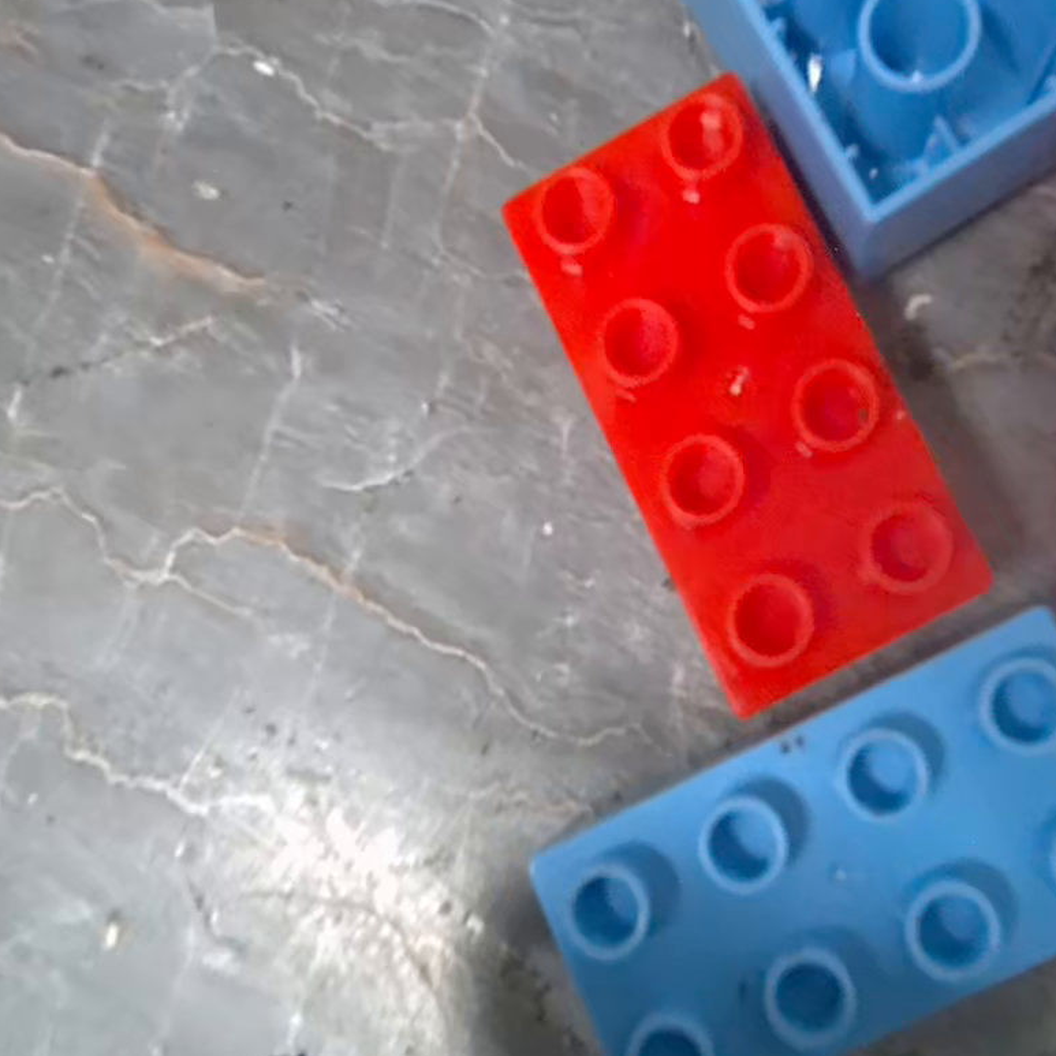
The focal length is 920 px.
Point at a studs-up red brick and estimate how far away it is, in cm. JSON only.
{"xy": [820, 552], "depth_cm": 10.1}
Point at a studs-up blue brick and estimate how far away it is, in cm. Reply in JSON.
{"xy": [921, 842], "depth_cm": 9.8}
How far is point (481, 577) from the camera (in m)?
0.125
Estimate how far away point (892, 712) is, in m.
0.099
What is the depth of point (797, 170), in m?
0.112
